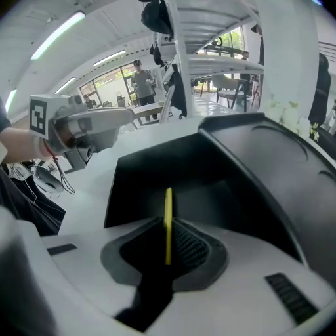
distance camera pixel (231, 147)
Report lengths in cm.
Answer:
8.7 cm
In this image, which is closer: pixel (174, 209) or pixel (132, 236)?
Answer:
pixel (132, 236)
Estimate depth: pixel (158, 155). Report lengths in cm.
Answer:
13.9 cm
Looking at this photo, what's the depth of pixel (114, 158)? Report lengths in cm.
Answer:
26.9 cm
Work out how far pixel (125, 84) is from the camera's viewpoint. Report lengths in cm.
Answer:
365.8 cm
